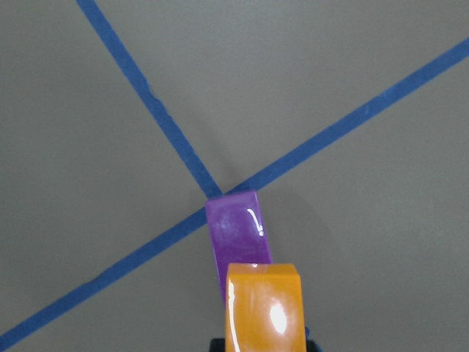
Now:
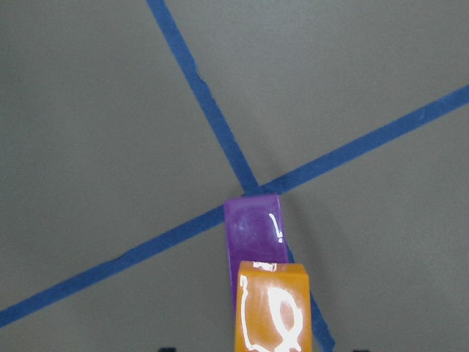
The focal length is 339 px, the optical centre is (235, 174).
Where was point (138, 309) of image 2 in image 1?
[122, 324]
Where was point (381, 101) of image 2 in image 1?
[328, 101]
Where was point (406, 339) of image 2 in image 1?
[374, 319]
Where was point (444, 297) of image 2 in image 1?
[404, 276]
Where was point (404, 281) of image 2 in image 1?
[367, 266]
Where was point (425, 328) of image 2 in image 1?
[390, 306]
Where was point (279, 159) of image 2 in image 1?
[239, 166]
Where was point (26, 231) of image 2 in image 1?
[2, 264]
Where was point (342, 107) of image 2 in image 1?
[292, 111]
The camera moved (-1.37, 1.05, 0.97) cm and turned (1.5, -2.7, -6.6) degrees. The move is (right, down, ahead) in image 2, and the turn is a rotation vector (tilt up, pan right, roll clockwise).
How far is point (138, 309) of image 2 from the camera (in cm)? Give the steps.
Same point in image 1: (122, 324)
Lens distortion: small
Without the rotation = (122, 324) rotated by (-1.5, 2.7, 6.6) degrees = (121, 319)
Shift in x = 121 − 138 = -17 px
Pixels from centre = 121 − 235 = -114 px
Depth = (focal length × move right − pixels from centre × move ahead) / shift = (339 × (-1.37) − (-114) × 0.97) / (-17) = (-464.43 − (-110.58)) / (-17) = -353.85 / (-17) = 20.8 cm
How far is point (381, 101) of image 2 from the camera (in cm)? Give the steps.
Same point in image 1: (328, 101)
Lens distortion: small
Without the rotation = (328, 101) rotated by (-1.5, 2.7, 6.6) degrees = (352, 121)
Shift in x = 352 − 381 = -29 px
Pixels from centre = 352 − 235 = 117 px
Depth = (focal length × move right − pixels from centre × move ahead) / shift = (339 × (-1.37) − 117 × 0.97) / (-29) = (-464.43 − 113.49) / (-29) = -577.92 / (-29) = 19.9 cm
